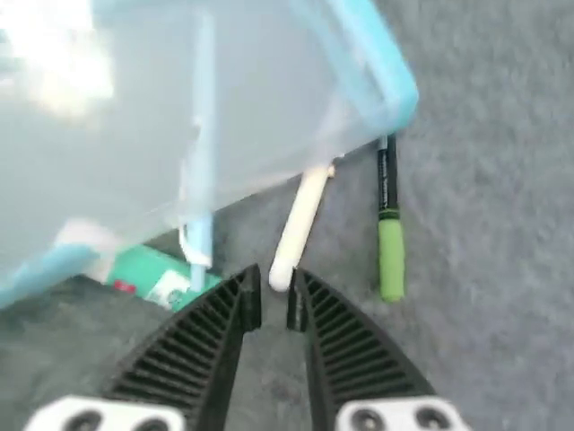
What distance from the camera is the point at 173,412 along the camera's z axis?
2.87 inches

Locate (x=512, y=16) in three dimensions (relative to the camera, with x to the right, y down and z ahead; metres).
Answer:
(0.155, -0.141, 0.287)

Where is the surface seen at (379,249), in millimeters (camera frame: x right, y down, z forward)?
(45, 17, 212)

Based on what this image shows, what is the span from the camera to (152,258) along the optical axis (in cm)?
17.2

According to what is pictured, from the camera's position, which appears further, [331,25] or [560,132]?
[560,132]

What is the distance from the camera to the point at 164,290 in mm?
171

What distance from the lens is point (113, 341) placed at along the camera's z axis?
0.556 feet

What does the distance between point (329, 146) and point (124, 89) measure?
10.3 cm

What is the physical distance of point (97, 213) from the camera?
0.571 ft

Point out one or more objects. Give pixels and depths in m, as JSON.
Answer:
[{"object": "green marker", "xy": [387, 225], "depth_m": 0.209}, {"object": "pale blue pen", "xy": [204, 135], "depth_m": 0.196}, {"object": "cream pen", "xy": [300, 220], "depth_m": 0.198}, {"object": "green eraser", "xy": [154, 279], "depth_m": 0.171}]

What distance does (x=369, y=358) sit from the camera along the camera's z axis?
0.307 ft

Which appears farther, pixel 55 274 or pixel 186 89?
pixel 186 89

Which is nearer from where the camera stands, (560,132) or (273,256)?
(273,256)

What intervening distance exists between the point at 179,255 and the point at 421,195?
5.41 inches

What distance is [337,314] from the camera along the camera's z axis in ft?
0.370

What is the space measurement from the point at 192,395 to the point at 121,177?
0.410 ft

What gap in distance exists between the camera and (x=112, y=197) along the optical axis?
177mm
